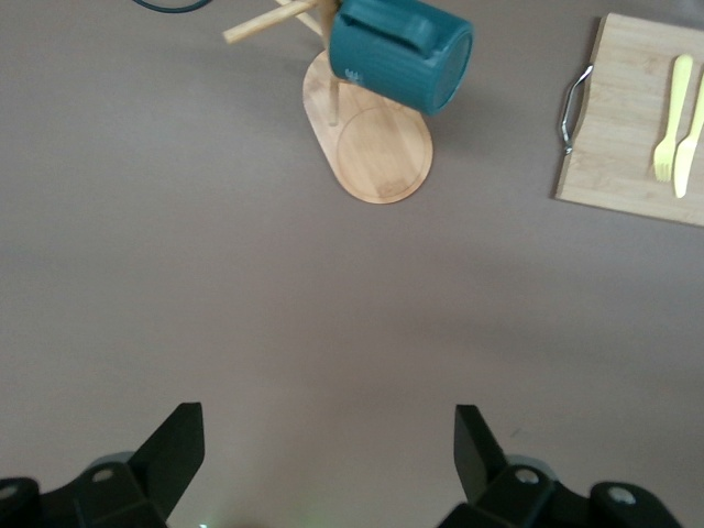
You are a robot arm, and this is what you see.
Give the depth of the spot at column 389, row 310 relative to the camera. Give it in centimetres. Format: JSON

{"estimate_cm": 62.2}

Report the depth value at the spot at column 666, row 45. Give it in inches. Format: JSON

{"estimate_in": 21.5}

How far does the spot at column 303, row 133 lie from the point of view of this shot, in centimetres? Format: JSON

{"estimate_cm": 58.0}

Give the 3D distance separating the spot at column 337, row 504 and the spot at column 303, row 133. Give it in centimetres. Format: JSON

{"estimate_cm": 57.1}

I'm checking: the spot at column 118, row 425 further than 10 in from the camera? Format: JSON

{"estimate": true}

